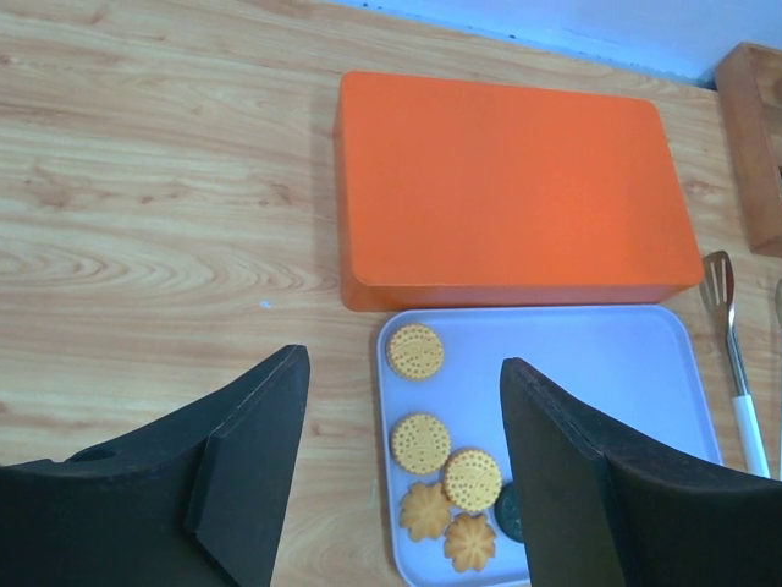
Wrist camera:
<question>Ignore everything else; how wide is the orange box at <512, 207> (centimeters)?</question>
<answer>I'd estimate 20.3 cm.</answer>
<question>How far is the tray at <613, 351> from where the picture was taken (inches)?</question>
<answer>19.5 in or so.</answer>
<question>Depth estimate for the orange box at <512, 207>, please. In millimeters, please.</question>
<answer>It's roughly 444 mm from the lens.</answer>
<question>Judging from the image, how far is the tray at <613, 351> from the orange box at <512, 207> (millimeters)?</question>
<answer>173 mm</answer>
